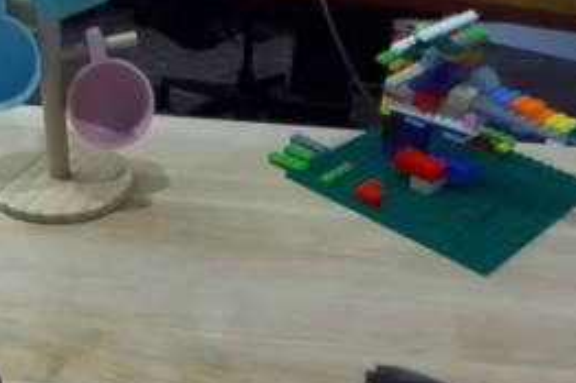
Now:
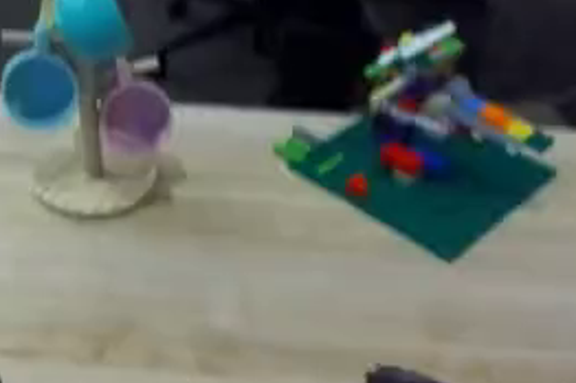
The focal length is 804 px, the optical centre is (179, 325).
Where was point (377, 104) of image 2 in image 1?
[389, 103]
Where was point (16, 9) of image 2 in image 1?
out of view
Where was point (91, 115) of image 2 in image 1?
[55, 99]
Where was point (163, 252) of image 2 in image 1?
[139, 258]
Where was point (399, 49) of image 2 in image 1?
[415, 35]
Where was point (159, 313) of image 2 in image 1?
[132, 325]
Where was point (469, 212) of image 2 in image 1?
[501, 224]
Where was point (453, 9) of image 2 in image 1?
hidden
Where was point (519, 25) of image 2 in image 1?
hidden
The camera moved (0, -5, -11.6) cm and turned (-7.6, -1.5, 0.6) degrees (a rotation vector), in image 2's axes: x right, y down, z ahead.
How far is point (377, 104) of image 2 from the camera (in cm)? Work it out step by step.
In image 1: (389, 103)
Lens distortion: small
Without the rotation = (389, 103) rotated by (7.6, 1.5, -0.6) degrees = (419, -22)
Disparity in y = -22 - 104 = -126 px
Pixels from centre = -22 - 325 = -347 px
Depth = (focal length * move down - pixels from centre * move ahead) / disparity = (804 * (-5) - (-347) * (-11.6)) / (-126) = (-4020 - 4025.2) / (-126) = -8045.2 / (-126) = 63.9 cm
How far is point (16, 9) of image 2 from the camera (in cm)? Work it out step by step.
In image 1: out of view, so can't triangulate
Estimated depth: about 265.7 cm
